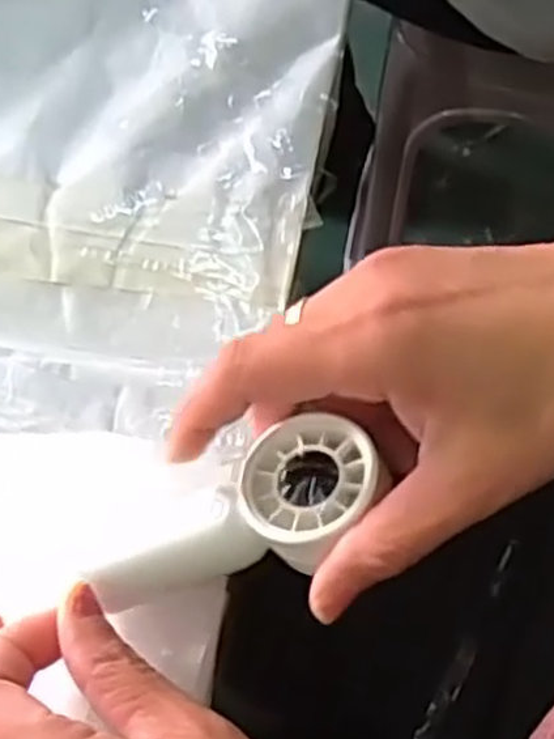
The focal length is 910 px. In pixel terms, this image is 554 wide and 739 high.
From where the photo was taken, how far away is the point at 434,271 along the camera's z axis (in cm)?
26.0

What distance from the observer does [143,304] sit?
38.8 centimetres

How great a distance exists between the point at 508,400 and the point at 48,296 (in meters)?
0.218

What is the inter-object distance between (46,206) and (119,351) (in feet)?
0.255

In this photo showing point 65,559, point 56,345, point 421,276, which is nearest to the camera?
point 421,276

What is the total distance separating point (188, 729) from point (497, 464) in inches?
4.57

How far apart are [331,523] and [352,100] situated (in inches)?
41.52

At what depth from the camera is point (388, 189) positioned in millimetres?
968

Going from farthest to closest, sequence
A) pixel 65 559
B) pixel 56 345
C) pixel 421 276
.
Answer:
pixel 56 345 > pixel 65 559 > pixel 421 276

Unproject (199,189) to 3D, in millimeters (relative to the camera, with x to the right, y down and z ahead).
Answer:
(-33, -78, 408)

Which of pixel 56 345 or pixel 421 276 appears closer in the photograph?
pixel 421 276

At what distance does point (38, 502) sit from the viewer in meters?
0.345

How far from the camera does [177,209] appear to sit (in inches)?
15.97

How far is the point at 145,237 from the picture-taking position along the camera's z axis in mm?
401

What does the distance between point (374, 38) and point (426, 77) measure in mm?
386

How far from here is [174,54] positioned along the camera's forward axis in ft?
1.439

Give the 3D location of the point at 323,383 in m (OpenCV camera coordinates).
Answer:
(0.014, 0.005, 0.257)

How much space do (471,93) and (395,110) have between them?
0.100m

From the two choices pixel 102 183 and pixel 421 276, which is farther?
pixel 102 183

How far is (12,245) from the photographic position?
15.87 inches

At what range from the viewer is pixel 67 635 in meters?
0.279

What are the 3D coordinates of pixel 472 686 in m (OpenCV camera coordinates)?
(0.096, 0.155, 0.429)
